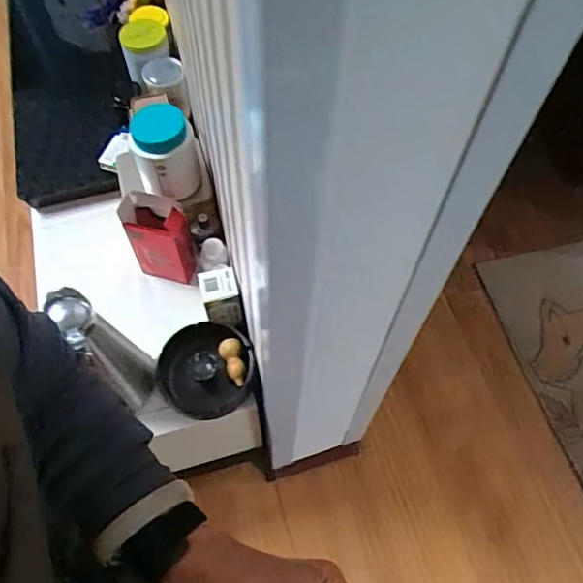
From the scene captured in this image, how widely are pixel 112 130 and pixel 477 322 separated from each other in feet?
3.588

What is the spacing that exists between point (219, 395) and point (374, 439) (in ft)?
1.773

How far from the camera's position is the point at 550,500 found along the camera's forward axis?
1391 mm

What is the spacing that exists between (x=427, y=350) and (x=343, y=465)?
0.378 m

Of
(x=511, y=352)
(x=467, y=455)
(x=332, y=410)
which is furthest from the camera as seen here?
(x=511, y=352)

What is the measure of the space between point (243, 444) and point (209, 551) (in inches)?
37.39

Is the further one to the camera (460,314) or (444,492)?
(460,314)

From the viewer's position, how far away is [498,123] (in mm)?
442

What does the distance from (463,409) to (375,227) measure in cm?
68.1

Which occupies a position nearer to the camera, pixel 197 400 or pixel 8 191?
pixel 197 400

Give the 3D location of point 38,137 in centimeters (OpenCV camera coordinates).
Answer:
(-55.8, -34.0, 121.9)

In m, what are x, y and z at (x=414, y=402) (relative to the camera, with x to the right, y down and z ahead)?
(0.314, 0.282, 1.437)

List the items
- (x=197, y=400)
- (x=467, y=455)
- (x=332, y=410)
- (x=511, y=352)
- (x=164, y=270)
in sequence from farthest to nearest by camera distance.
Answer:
(x=511, y=352) → (x=467, y=455) → (x=332, y=410) → (x=164, y=270) → (x=197, y=400)

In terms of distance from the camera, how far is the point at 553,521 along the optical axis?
1.370m

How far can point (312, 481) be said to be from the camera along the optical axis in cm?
135.5

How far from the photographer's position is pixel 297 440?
4.312 feet

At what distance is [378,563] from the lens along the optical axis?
1.267 m

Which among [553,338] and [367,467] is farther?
[553,338]

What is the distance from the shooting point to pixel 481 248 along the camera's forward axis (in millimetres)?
1642

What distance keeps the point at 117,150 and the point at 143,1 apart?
347 mm

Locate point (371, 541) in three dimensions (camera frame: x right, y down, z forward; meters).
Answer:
(0.182, 0.572, 1.291)

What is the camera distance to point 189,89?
47.70 inches

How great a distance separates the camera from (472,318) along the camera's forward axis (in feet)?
5.280
